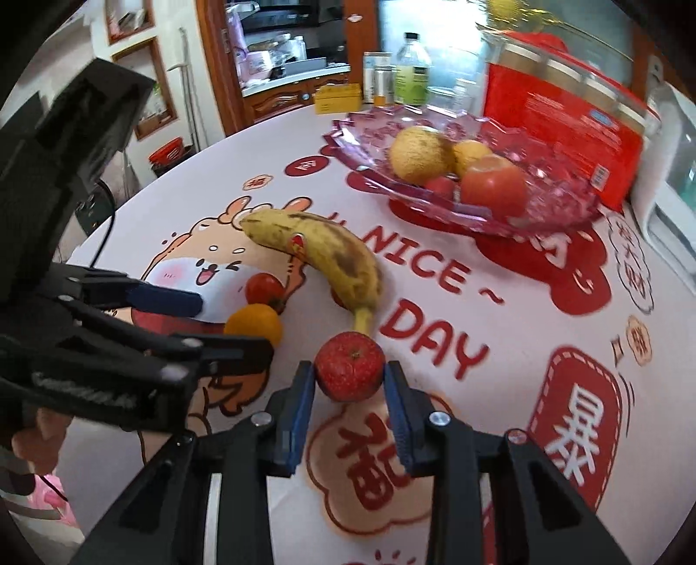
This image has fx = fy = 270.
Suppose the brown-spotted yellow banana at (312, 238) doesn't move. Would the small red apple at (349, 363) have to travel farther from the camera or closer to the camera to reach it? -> farther
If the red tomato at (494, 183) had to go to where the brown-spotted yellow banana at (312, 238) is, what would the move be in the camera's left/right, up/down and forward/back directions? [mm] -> 138mm to the left; 50mm down; 0mm back
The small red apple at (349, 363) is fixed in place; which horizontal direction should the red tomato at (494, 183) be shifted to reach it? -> left
